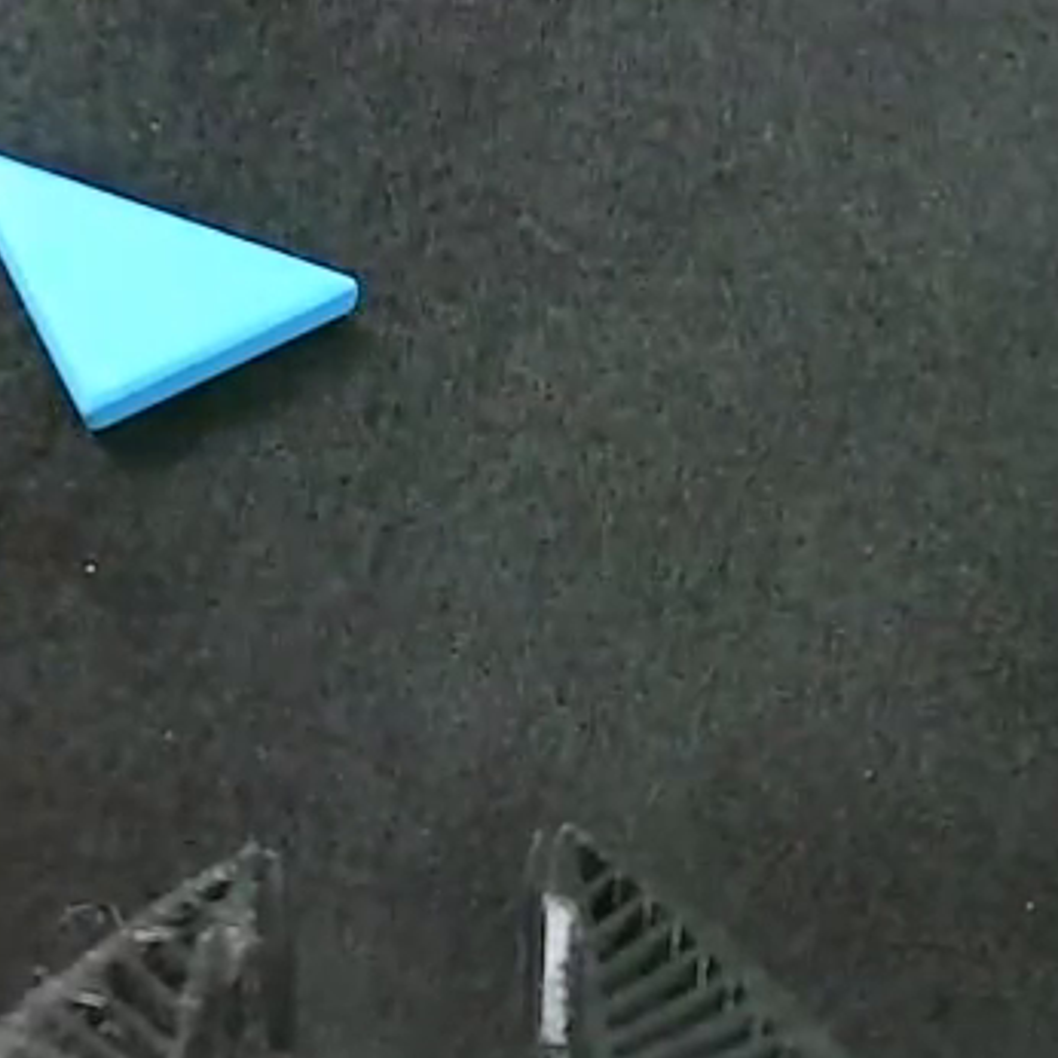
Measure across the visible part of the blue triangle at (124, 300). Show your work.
Actual size ~ 2.6 cm
Endpoints: (82, 424), (157, 207)
Size in the image = sqrt((157 - 82)**2 + (424 - 207)**2) = 230 px
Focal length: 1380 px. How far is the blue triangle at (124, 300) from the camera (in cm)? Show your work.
Depth = focal length * actual size / size in the image = 1380 * 2.6 / 230 = 15.6 cm
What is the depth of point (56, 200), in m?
0.15
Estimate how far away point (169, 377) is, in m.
0.15
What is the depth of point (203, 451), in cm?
16.1
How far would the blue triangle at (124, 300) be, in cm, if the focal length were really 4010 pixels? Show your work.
Depth = focal length * actual size / size in the image = 4010 * 2.6 / 230 = 45.3 cm
